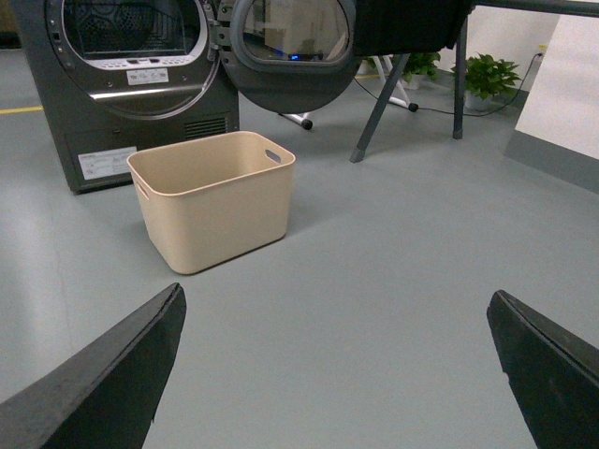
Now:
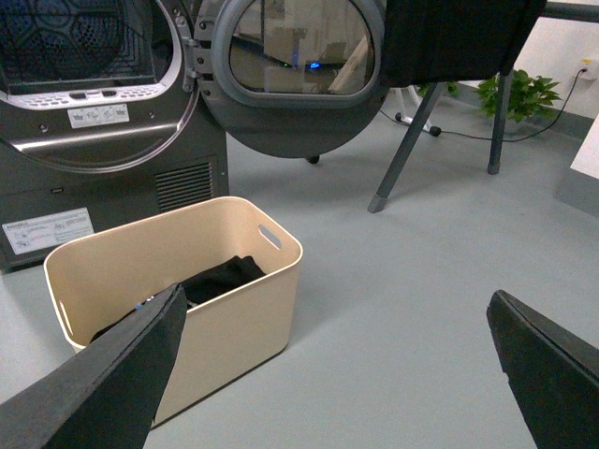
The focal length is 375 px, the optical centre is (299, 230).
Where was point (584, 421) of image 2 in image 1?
on the gripper
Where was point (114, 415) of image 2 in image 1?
on the gripper
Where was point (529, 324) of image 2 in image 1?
on the gripper
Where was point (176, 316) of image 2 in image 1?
on the gripper
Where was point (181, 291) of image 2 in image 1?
on the gripper
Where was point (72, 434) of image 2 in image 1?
on the gripper
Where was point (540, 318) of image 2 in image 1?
on the gripper
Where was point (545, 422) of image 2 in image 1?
on the gripper
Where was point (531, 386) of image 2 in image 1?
on the gripper
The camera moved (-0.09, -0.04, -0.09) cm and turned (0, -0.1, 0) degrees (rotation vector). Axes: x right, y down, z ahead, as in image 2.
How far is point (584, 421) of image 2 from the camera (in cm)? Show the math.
Match in image 1: it moves with the camera, so can't triangulate
Depth: about 7.2 cm
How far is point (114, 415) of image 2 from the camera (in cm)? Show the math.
Match in image 1: it moves with the camera, so can't triangulate
Depth: about 7.0 cm
